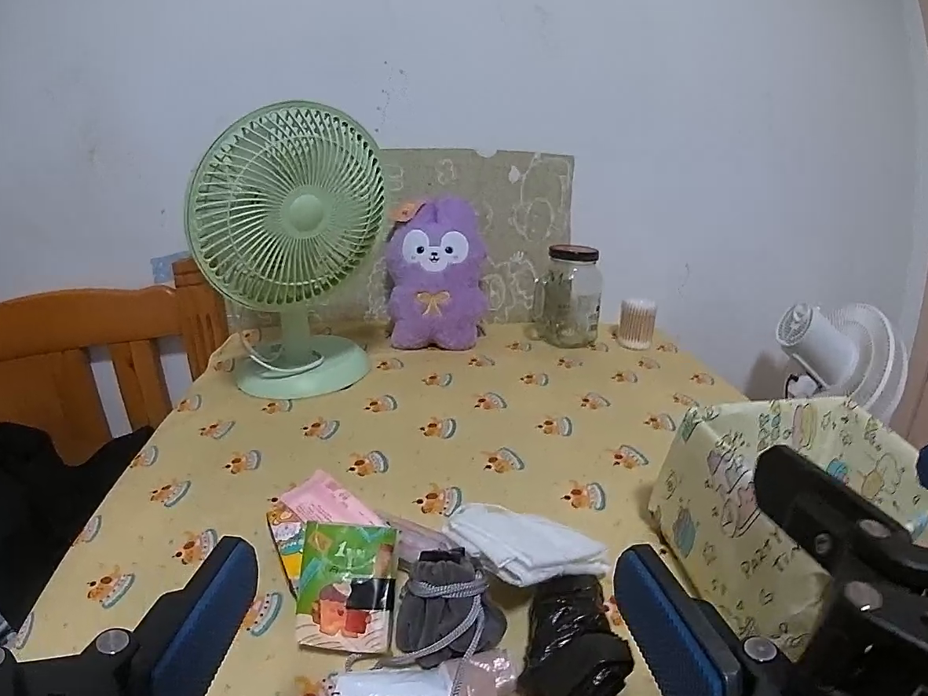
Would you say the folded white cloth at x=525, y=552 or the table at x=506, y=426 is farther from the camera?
The table sits farther back.
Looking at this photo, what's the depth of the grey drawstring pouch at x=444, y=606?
Estimated at 23.3 centimetres.
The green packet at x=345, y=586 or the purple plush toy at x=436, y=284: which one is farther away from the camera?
Probably the purple plush toy.
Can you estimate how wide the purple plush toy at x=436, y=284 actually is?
Around 13.2 centimetres across.
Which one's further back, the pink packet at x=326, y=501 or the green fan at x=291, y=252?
The green fan, I'd say.
